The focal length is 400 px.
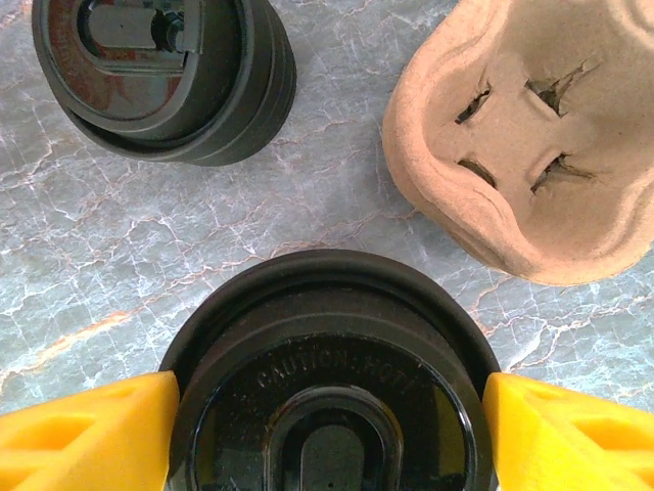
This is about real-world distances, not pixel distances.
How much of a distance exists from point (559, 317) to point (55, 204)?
0.272 metres

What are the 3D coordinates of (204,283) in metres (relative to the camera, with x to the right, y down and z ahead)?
(-0.066, 0.022, 0.209)

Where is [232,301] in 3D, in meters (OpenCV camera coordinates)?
(-0.024, 0.014, 0.096)

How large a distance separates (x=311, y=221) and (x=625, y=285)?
0.555 ft

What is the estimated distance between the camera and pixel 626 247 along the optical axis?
0.452ft

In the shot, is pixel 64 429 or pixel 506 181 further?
pixel 506 181

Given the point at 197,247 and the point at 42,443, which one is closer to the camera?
the point at 42,443

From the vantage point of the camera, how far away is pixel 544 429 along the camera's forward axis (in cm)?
6.8

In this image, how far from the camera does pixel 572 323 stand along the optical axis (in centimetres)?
21.0

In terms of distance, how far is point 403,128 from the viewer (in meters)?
0.136

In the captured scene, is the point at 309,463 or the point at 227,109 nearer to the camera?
the point at 309,463

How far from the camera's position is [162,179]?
20.7 centimetres

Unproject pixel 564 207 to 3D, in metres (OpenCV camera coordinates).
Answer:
(0.095, -0.014, 0.161)

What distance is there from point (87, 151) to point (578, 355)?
0.919ft

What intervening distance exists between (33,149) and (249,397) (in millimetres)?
202

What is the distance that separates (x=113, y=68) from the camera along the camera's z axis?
14.0 cm

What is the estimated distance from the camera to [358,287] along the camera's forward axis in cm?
9.6

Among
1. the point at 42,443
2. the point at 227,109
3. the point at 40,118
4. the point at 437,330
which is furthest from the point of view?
the point at 40,118

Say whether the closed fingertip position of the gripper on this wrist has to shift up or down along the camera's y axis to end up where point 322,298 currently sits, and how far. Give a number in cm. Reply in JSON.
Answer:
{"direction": "up", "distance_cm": 2.3}

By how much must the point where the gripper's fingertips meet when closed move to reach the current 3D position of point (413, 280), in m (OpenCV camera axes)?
(0.019, -0.026, 0.003)

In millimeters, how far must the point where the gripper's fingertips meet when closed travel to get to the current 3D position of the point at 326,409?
11

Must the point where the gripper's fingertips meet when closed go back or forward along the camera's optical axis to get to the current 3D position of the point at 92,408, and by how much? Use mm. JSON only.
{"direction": "back", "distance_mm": 21}

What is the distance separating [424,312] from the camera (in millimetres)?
97

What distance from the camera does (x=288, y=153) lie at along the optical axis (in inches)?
8.11

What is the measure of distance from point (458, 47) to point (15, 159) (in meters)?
0.221

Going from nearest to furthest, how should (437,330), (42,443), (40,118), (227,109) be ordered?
(42,443)
(437,330)
(227,109)
(40,118)
